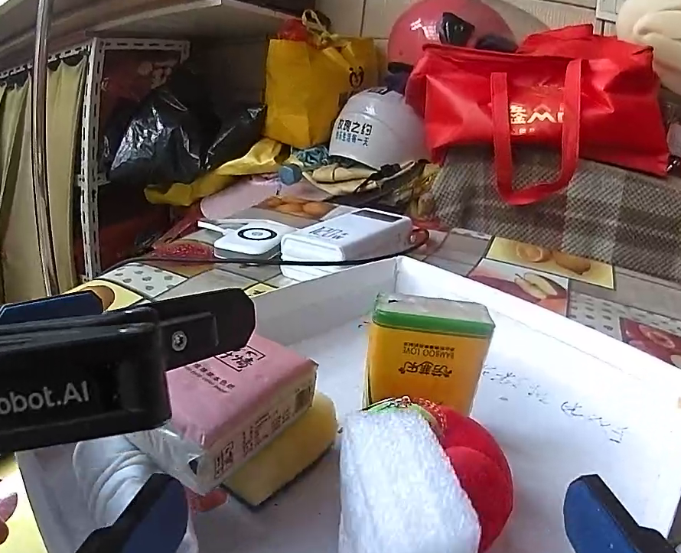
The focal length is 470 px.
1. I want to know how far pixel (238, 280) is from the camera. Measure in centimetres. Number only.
41.9
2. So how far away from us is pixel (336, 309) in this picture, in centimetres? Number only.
34.3
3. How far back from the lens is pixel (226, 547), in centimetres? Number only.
16.2
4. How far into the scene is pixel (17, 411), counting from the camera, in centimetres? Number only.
7.1
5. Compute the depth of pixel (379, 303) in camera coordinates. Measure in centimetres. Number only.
21.1
